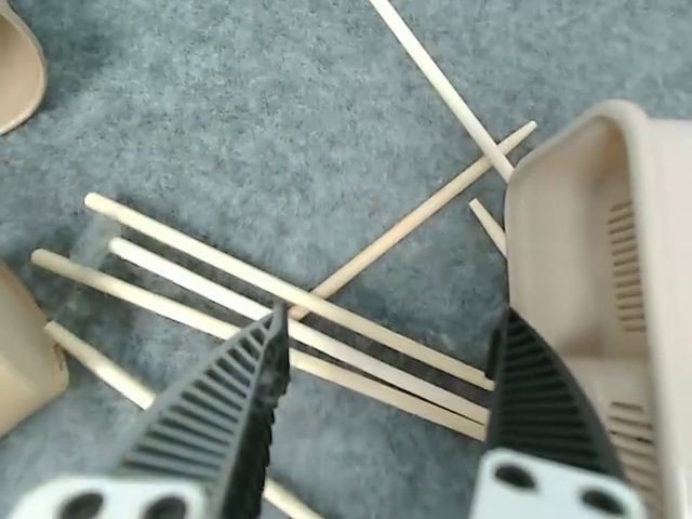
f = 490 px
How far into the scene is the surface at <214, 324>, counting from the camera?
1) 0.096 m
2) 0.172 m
2
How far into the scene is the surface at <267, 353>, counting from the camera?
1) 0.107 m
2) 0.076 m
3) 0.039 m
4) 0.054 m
1
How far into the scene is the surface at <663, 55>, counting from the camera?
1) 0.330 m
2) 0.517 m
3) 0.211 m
3
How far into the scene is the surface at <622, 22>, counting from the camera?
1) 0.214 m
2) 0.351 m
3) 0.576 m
1
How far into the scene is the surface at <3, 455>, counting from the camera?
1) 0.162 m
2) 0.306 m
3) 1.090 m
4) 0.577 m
1
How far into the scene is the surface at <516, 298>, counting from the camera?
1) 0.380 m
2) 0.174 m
2
